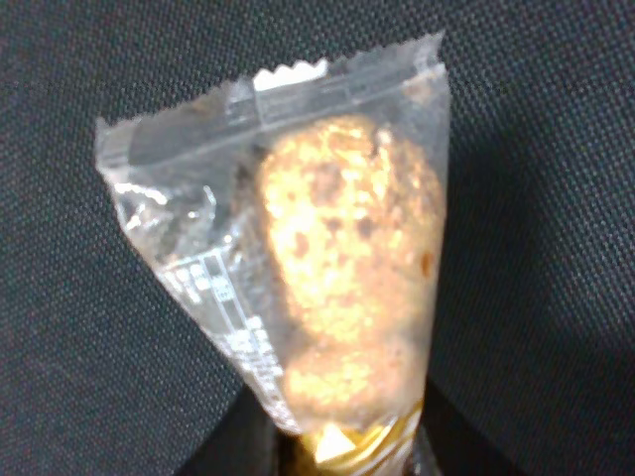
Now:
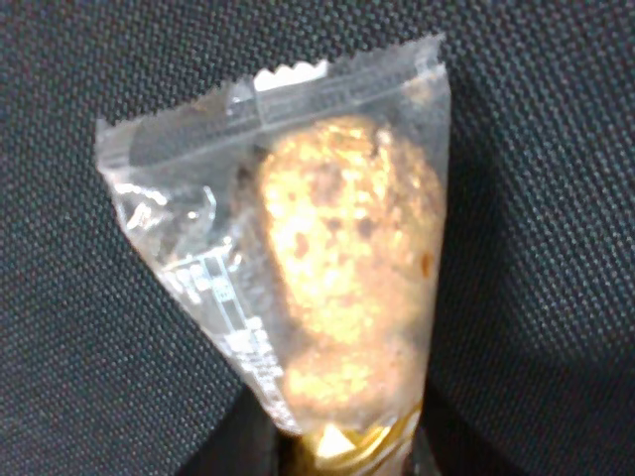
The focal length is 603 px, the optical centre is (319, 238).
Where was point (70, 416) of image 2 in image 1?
[105, 361]
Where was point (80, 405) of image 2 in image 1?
[114, 352]
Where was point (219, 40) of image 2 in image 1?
[236, 53]
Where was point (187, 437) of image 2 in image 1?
[201, 378]
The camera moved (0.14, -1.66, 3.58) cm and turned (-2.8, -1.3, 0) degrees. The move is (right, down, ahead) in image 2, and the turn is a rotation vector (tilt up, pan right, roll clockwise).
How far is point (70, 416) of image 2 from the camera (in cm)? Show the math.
Same point in image 1: (105, 361)
Lens distortion: small
With the camera's turn undone = (105, 361) rotated by (2.8, 1.3, 0) degrees = (122, 330)
Parallax in y = 330 − 416 = -86 px
Pixels from centre = 330 − 238 = 92 px
Depth = (focal length × move down − pixels from centre × move ahead) ÷ parallax = (603 × (-1.66) − 92 × 3.58) ÷ (-86) = (-1000.98 − 329.36) ÷ (-86) = -1330.34 ÷ (-86) = 15.5 cm
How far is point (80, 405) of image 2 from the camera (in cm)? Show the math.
Same point in image 1: (114, 352)
Lens distortion: small
With the camera's turn undone = (114, 352) rotated by (2.8, 1.3, 0) degrees = (131, 321)
Parallax in y = 321 − 405 = -84 px
Pixels from centre = 321 − 238 = 83 px
Depth = (focal length × move down − pixels from centre × move ahead) ÷ parallax = (603 × (-1.66) − 83 × 3.58) ÷ (-84) = (-1000.98 − 297.14) ÷ (-84) = -1298.12 ÷ (-84) = 15.5 cm
